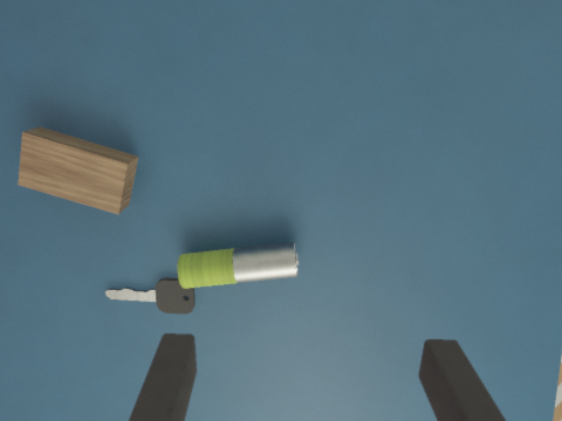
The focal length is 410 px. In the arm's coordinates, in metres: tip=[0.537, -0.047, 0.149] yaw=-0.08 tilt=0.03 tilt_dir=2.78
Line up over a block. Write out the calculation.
Block: pixel (76, 170)
Spot straight below the gripper: (298, 199)
Error right in the image ≈ -0.123 m
Error up in the image ≈ 0.020 m
Image right, in the arm's axes = (cos(yaw), sin(yaw)) = (cos(-0.08), sin(-0.08)) = (0.997, -0.080)
Image up, in the arm's axes = (-sin(yaw), cos(yaw)) = (0.080, 0.997)
Move = error right * image right + error up * image up = -0.123 * (0.997, -0.080) + 0.020 * (0.080, 0.997) = (-0.121, 0.030) m
Goal = tip + move = (0.537, -0.047) + (-0.121, 0.030) = (0.416, -0.017) m
Length of the move = sqrt((-0.121)^2 + 0.030^2) = 0.125 m
Lined up already (within 0.02 m)? 0.125 >= 0.02, so no
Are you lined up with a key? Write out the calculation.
Key: pixel (160, 295)
Spot straight below the gripper: (298, 199)
Error right in the image ≈ -0.088 m
Error up in the image ≈ -0.067 m
Image right, in the arm's axes = (cos(yaw), sin(yaw)) = (cos(-0.08), sin(-0.08)) = (0.997, -0.080)
Image up, in the arm's axes = (-sin(yaw), cos(yaw)) = (0.080, 0.997)
Move = error right * image right + error up * image up = -0.088 * (0.997, -0.080) + (-0.067) * (0.080, 0.997) = (-0.093, -0.060) m
Goal = tip + move = (0.537, -0.047) + (-0.093, -0.060) = (0.444, -0.107) m
Length of the move = sqrt((-0.093)^2 + (-0.060)^2) = 0.111 m
Lined up (within 0.02 m)? 0.111 >= 0.02, so no
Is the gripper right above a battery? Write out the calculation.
Battery: pixel (238, 266)
Spot straight below the gripper: (298, 199)
Error right in the image ≈ -0.034 m
Error up in the image ≈ -0.035 m
Image right, in the arm's axes = (cos(yaw), sin(yaw)) = (cos(-0.08), sin(-0.08)) = (0.997, -0.080)
Image up, in the arm's axes = (-sin(yaw), cos(yaw)) = (0.080, 0.997)
Move = error right * image right + error up * image up = -0.034 * (0.997, -0.080) + (-0.035) * (0.080, 0.997) = (-0.037, -0.032) m
Goal = tip + move = (0.537, -0.047) + (-0.037, -0.032) = (0.500, -0.079) m
Length of the move = sqrt((-0.037)^2 + (-0.032)^2) = 0.049 m
Lined up (within 0.02 m)? 0.049 >= 0.02, so no
